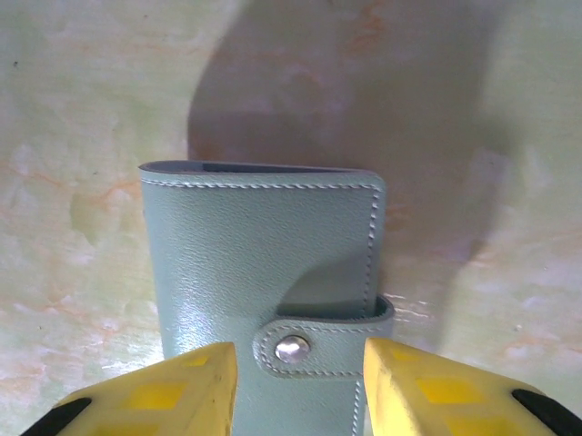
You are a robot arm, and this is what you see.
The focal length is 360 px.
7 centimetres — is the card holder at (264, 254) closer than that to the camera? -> No
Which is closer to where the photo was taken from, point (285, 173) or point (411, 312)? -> Point (285, 173)
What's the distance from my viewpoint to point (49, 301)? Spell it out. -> Fifteen centimetres
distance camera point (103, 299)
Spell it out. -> Fourteen centimetres
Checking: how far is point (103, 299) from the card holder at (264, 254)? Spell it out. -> Nine centimetres
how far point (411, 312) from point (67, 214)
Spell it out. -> Thirteen centimetres
